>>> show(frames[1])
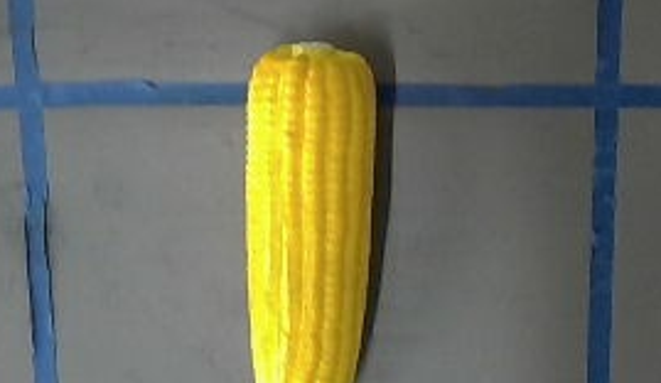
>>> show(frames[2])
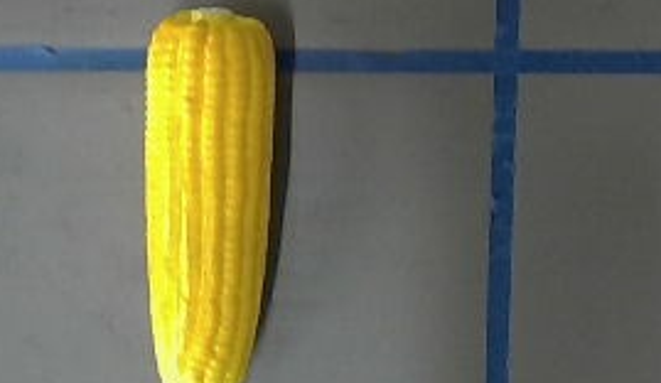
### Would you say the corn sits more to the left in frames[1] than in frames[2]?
no

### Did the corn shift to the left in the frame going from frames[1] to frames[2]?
yes

